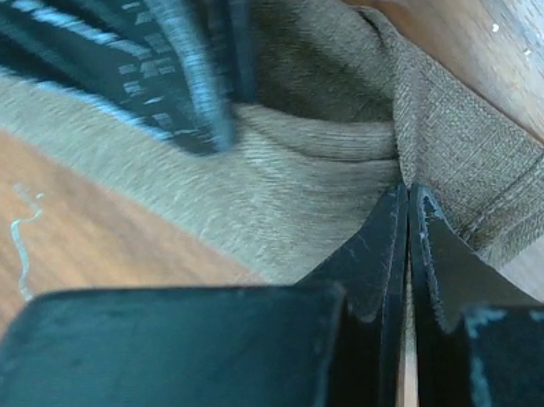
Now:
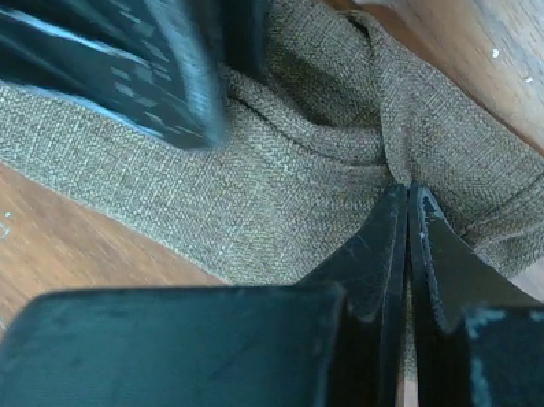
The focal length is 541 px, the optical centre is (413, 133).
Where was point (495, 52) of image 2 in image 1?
[495, 27]
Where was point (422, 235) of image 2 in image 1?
on the gripper
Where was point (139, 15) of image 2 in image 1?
moved
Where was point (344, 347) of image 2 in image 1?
on the gripper
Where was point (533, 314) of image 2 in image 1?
on the gripper
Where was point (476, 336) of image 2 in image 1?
on the gripper
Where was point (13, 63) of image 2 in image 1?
moved
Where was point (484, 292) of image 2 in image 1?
on the gripper
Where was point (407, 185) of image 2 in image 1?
moved
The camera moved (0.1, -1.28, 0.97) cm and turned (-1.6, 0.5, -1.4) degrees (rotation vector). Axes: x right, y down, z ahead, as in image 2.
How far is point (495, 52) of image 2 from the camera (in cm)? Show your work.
Same point in image 1: (495, 27)
Lens distortion: small
Corrected for the turn = (495, 27) rotated by (1.6, -0.5, 1.4) degrees = (493, 13)
Shift in y = 13 − 52 = -39 px
Pixels from centre = 13 − 133 = -120 px
Depth = (focal length × move down − pixels from centre × move ahead) / shift = (541 × (-1.28) − (-120) × 0.97) / (-39) = (-692.48 − (-116.4)) / (-39) = -576.08 / (-39) = 14.8 cm
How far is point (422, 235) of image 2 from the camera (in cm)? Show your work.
Same point in image 1: it moves with the camera, so can't triangulate
Depth ≈ 10.7 cm
